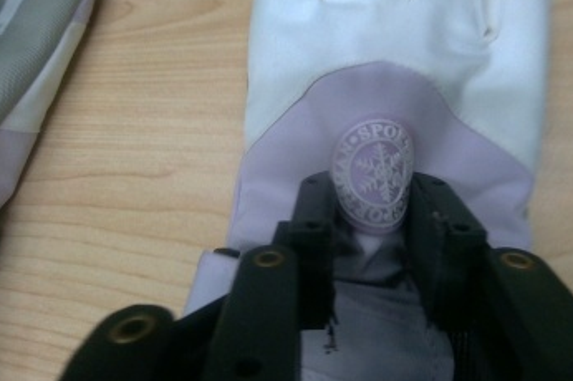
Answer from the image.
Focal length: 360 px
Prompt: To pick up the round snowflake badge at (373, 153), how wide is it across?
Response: Around 2.1 centimetres, I'd say.

